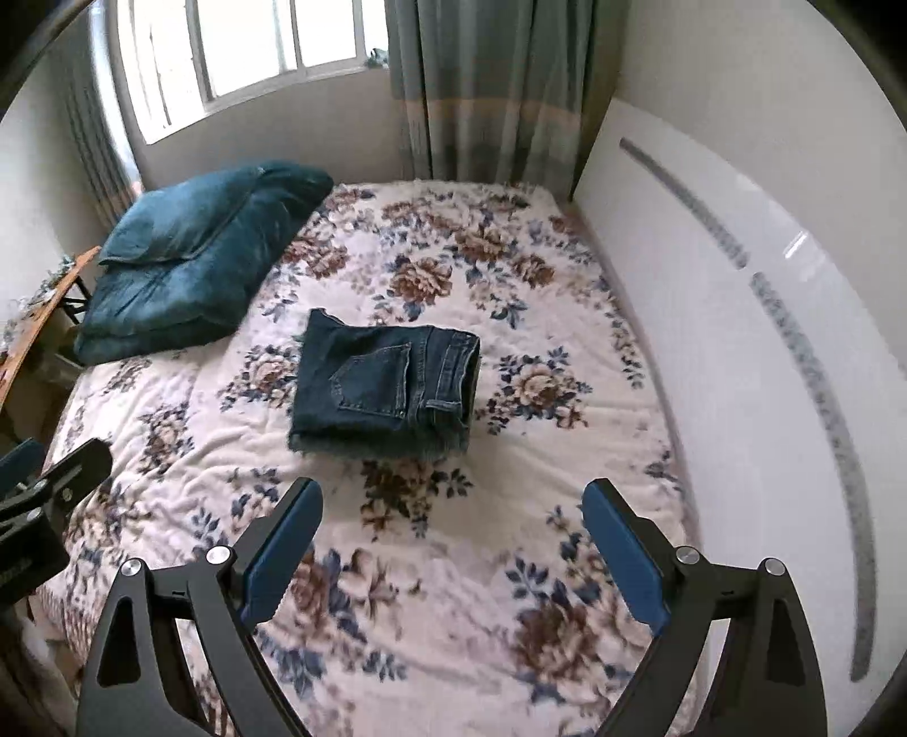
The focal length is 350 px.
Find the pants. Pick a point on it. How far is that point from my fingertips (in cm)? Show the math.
Where the fingertips would meet: pixel (456, 479), depth: about 12.9 cm
Pants: pixel (386, 386), depth: about 44.4 cm
Ahead = object depth - fingertip depth = 44.4 - 12.9 = 31.5 cm
Right of the fingertips: about -8.9 cm
Down from the fingertips: about -3.3 cm
Straight-line distance = sqrt(ahead^2 + right^2 + down^2) = sqrt(31.5^2 + (-8.9)^2 + (-3.3)^2) = 32.9 cm
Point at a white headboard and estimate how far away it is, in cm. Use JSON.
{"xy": [737, 341], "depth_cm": 46.0}
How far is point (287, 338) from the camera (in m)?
0.694
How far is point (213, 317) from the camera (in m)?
0.675
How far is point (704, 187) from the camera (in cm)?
51.4
